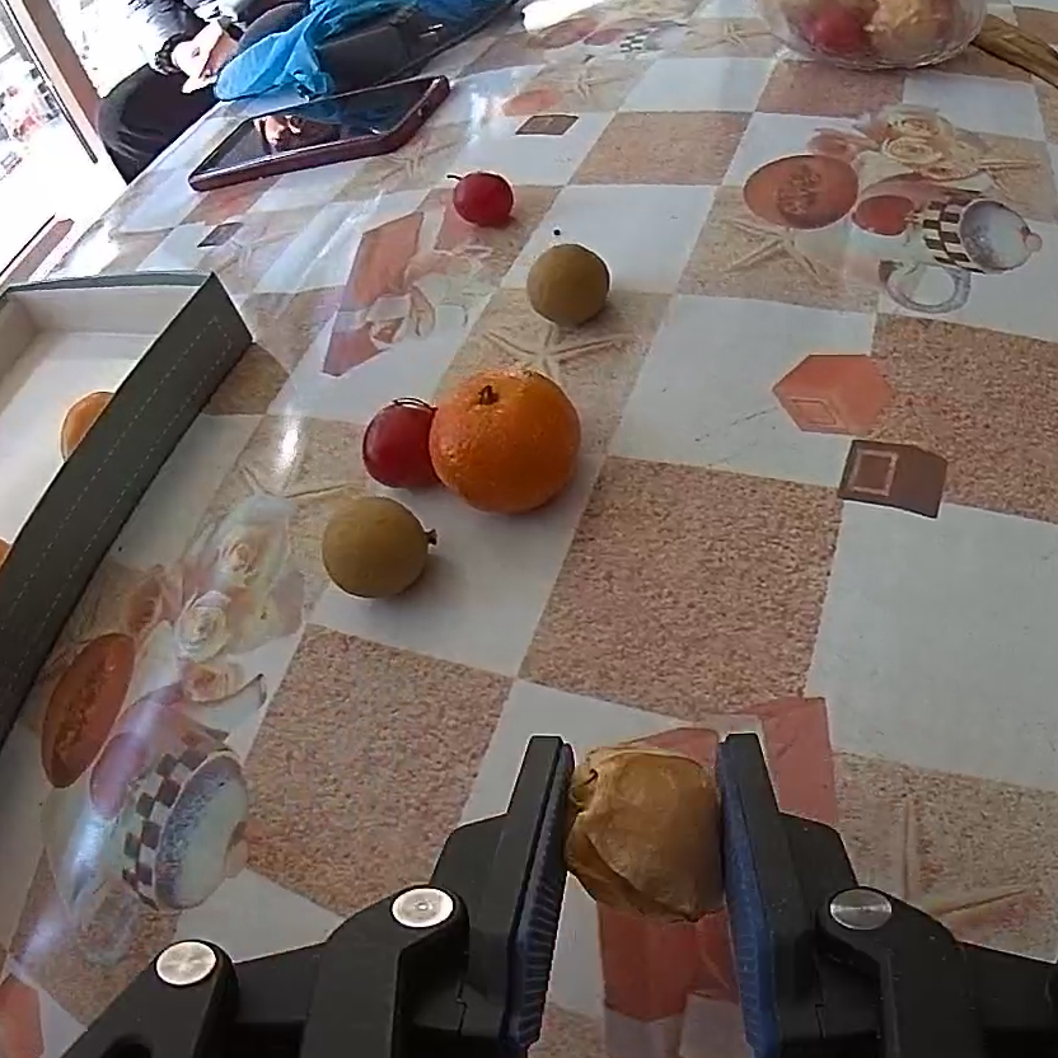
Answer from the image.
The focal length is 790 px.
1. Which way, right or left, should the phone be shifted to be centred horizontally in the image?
Right.
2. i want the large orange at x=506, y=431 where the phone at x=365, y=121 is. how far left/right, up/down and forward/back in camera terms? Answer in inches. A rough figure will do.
Left by 5 inches, then up by 8 inches, then forward by 7 inches.
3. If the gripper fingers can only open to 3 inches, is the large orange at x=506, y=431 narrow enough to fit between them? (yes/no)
Yes.
